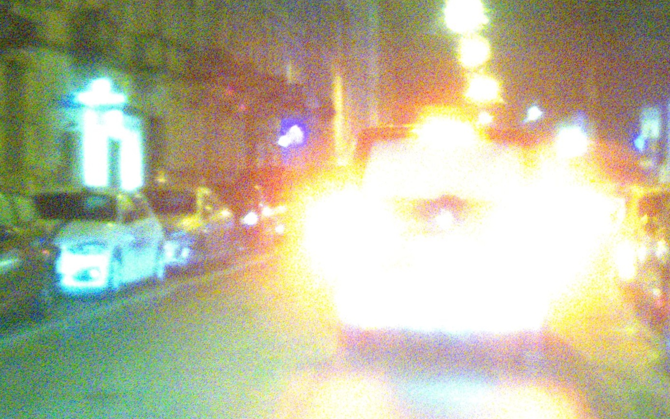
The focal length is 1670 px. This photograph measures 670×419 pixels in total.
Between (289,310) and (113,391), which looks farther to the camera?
(289,310)

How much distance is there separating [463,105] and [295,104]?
52250mm

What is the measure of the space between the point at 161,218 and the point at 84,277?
2729 mm

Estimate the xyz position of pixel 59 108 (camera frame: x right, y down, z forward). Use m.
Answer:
(-5.70, -2.08, 34.69)

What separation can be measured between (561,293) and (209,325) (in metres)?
4.72

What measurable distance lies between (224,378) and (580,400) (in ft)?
8.66

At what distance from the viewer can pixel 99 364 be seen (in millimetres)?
13388

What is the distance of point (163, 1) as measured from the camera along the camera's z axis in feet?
147

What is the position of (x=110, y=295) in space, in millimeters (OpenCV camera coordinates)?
(-2801, 1058, 20846)

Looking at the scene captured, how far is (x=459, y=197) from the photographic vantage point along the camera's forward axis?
1335cm

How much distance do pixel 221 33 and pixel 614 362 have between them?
41598mm

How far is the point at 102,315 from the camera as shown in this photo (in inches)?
714

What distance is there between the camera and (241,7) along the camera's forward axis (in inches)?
2303

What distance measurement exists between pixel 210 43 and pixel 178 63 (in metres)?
7.43

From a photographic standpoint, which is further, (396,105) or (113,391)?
(396,105)

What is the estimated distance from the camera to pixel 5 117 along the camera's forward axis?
3111 cm

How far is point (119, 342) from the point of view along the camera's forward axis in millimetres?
15248

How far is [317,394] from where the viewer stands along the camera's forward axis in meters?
11.5

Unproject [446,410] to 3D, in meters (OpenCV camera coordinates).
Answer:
(0.72, 1.29, 10.75)

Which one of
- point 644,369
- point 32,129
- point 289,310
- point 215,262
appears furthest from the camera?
point 32,129

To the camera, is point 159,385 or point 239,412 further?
point 159,385

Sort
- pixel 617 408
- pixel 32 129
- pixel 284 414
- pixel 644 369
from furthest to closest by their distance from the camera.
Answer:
pixel 32 129 > pixel 644 369 > pixel 617 408 > pixel 284 414

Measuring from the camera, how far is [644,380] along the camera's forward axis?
12.6m
